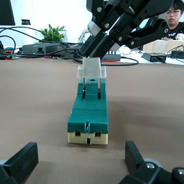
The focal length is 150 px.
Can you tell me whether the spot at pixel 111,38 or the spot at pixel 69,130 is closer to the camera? Should be the spot at pixel 69,130.
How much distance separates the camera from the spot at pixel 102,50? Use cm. Estimated at 21.4 cm.
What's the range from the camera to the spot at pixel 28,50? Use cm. I'd say 73.5 cm.
